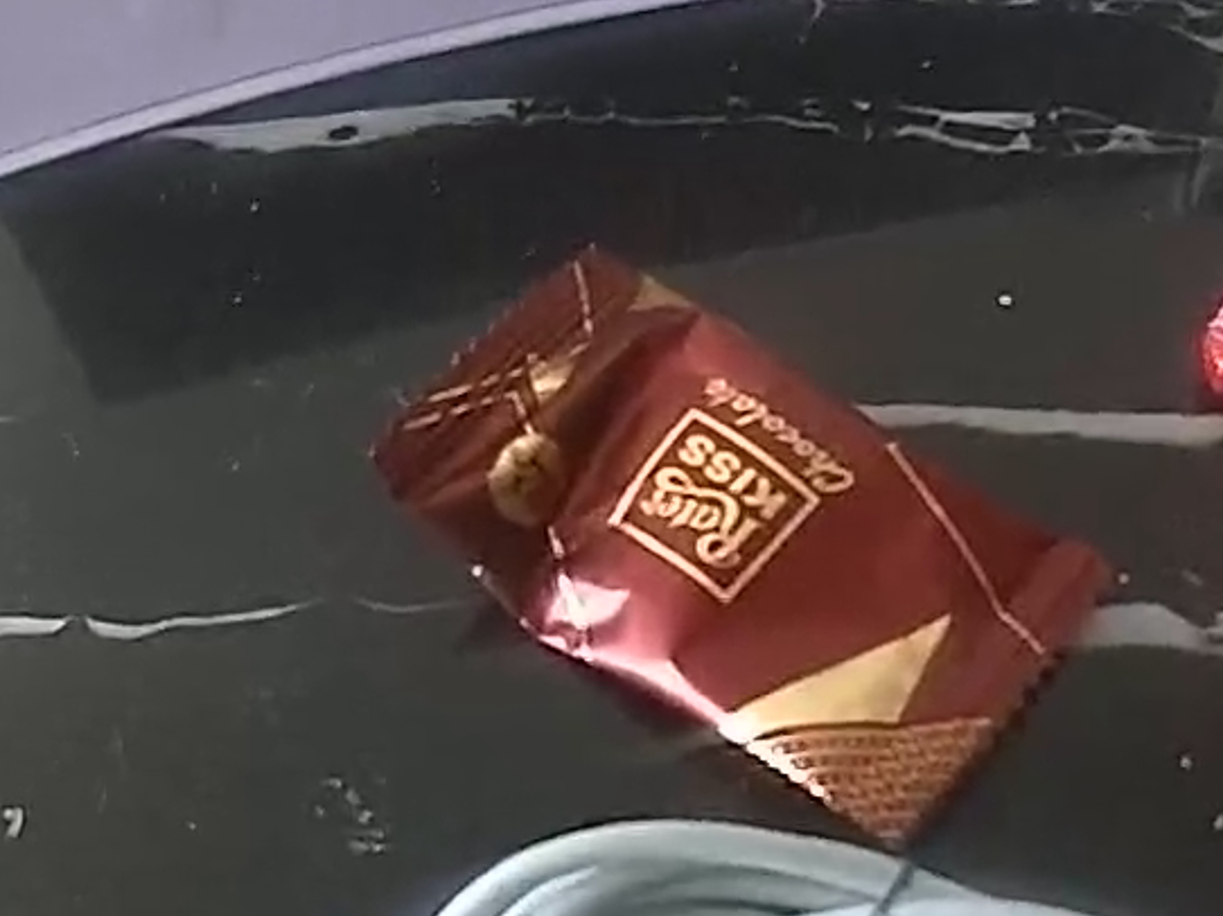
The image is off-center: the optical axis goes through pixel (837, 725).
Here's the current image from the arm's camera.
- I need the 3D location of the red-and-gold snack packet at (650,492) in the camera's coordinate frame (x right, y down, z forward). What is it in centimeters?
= (-1.5, -1.7, 13.8)
